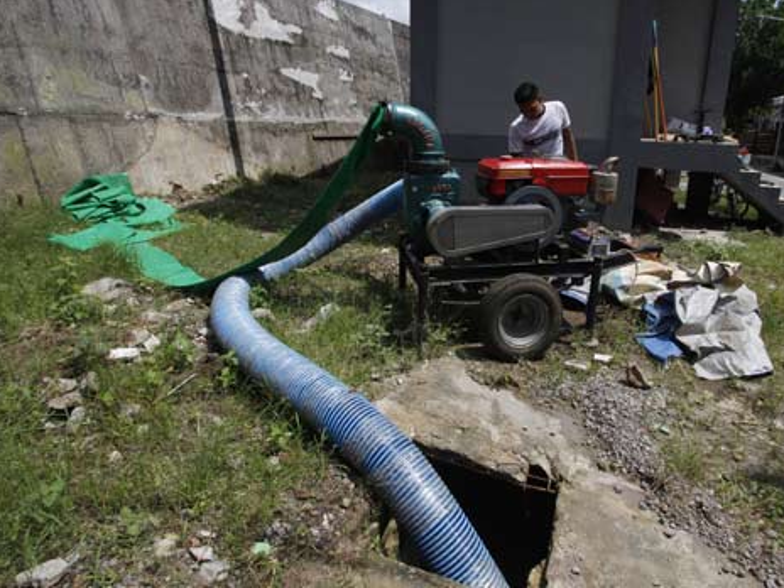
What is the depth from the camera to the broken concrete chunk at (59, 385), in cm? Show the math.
Edges: (45, 386), (79, 386)
True size parallel to the image plane ~ 16.3 cm
Apparent size = 79 - 45 = 34 px
Focal length ~ 500 px
Distance from the camera = focal length * true size / apparent size = 500 * 16.3 / 34 = 239.7 cm
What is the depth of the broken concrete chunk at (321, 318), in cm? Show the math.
Edges: (302, 332), (335, 303)
True size parallel to the image plane ~ 29.8 cm
Apparent size = sqrt((335 - 302)**2 + (332 - 303)**2) = 44 px
Distance from the camera = focal length * true size / apparent size = 500 * 29.8 / 44 = 338.6 cm
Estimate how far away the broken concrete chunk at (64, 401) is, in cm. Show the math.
Edges: (48, 408), (81, 395)
True size parallel to the image plane ~ 16.3 cm
Apparent size = sqrt((81 - 48)**2 + (408 - 395)**2) = 35 px
Distance from the camera = focal length * true size / apparent size = 500 * 16.3 / 35 = 232.9 cm
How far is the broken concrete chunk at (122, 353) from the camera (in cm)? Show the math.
Edges: (108, 353), (141, 353)
True size parallel to the image plane ~ 18.4 cm
Apparent size = 141 - 108 = 33 px
Distance from the camera = focal length * true size / apparent size = 500 * 18.4 / 33 = 278.8 cm
